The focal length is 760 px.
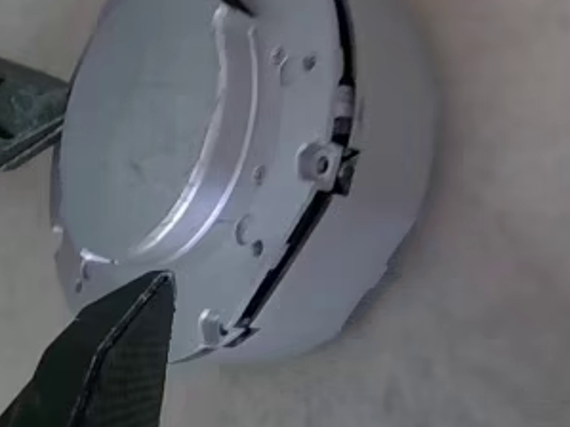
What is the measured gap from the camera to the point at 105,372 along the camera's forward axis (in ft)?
0.253

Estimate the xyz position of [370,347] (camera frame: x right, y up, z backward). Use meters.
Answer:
(0.017, -0.026, -0.144)

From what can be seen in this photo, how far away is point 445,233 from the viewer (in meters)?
0.134

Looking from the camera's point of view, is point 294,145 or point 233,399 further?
point 233,399

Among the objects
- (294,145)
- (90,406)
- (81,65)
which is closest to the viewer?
(90,406)

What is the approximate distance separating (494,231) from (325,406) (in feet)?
0.165

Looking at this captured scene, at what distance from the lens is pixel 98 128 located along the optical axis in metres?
0.146

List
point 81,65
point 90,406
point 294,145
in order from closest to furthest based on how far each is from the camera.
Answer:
point 90,406 < point 294,145 < point 81,65

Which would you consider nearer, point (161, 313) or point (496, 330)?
point (161, 313)

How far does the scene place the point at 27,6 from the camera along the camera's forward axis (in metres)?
0.274

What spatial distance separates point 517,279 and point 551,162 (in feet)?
0.067

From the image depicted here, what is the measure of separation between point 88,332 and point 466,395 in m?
0.073

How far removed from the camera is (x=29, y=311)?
0.756 ft

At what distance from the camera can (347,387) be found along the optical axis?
5.78 inches

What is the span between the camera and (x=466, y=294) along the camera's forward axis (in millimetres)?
132

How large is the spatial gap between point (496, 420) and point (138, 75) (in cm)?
8.8

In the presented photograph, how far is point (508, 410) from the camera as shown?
124 millimetres

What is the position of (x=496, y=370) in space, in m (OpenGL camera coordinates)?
(0.036, -0.027, -0.126)

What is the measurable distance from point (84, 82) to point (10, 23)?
148mm

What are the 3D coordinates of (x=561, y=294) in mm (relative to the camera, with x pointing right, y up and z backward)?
(44, -13, -118)

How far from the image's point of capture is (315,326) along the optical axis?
0.130 metres
